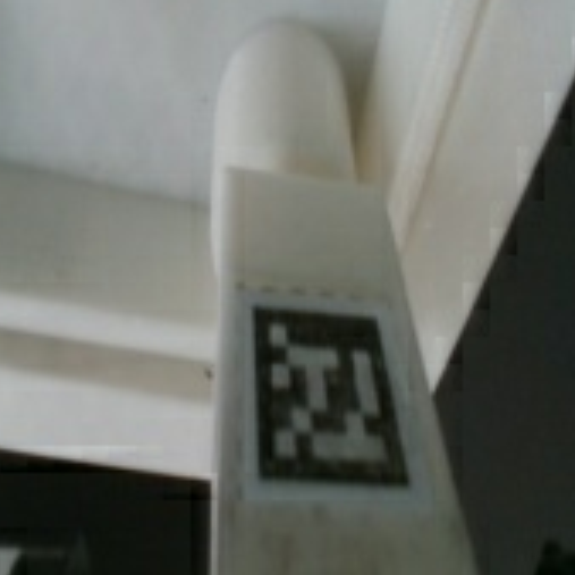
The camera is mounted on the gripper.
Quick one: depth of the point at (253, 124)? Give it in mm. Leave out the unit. 112
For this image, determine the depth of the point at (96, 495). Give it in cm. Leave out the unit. 20.6
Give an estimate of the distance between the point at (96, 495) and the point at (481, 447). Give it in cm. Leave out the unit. 14.9
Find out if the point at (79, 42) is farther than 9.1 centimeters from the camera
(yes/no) yes
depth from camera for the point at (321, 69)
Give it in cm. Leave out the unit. 12.1
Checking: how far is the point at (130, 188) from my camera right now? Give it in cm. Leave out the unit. 14.0
